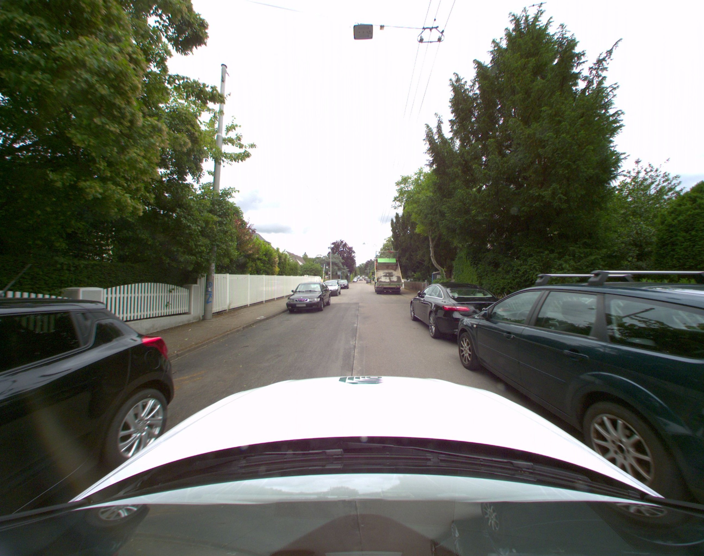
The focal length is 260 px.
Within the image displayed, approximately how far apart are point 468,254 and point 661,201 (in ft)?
23.0

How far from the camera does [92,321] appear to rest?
2.12 meters

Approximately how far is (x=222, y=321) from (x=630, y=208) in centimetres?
1558

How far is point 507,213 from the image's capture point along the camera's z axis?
10.2 m

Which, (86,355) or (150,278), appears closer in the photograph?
(86,355)

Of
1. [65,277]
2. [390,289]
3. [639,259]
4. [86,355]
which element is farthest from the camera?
[390,289]

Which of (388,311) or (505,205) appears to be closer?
(505,205)

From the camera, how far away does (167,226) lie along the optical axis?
7.46m

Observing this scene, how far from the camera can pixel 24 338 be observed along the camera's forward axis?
2.22 metres

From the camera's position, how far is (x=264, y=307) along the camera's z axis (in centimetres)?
1357

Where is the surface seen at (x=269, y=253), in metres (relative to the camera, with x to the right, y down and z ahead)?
(-5.37, -1.35, 16.10)

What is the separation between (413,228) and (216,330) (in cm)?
1933

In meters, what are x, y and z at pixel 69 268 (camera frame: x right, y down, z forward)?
(-6.09, -0.17, 5.59)

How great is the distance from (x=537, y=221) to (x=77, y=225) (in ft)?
43.8

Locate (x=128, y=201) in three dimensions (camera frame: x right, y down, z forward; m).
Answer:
(-3.76, -1.22, 4.34)

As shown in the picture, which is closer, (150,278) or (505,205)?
(150,278)

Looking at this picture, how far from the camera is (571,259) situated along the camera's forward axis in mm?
9049

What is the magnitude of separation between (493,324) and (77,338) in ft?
14.9

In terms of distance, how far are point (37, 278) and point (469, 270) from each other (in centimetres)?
1465

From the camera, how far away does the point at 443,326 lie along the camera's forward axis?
6348mm

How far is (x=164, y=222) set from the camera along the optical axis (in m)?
7.48

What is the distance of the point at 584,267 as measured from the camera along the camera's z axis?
30.1ft

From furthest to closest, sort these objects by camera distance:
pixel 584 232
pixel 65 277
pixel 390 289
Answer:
pixel 390 289 > pixel 584 232 > pixel 65 277
